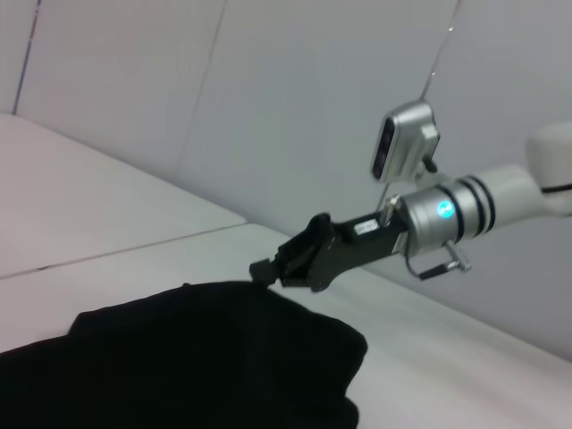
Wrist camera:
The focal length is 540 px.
**What is the distance between the camera and the spot at pixel (98, 110)?**
about 0.992 m

**Compute the depth of the spot at pixel (256, 206) in camera coordinates.**
about 0.912 m

**Camera-wise, the spot at pixel (108, 378) or the spot at pixel (69, 291), which is closer?**
the spot at pixel (108, 378)

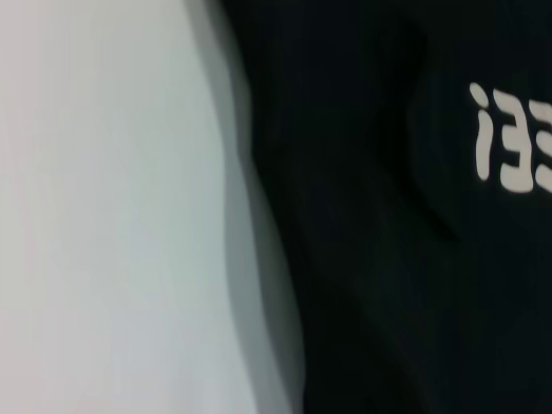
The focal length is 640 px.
**What is the distance between the camera and the spot at pixel (310, 356)?**
about 0.214 m

**Compute the depth of the spot at pixel (438, 378) in camera coordinates.**
about 0.242 m

**Camera-wise, the spot at pixel (293, 240) or the spot at pixel (377, 53), which is closer?**
the spot at pixel (293, 240)

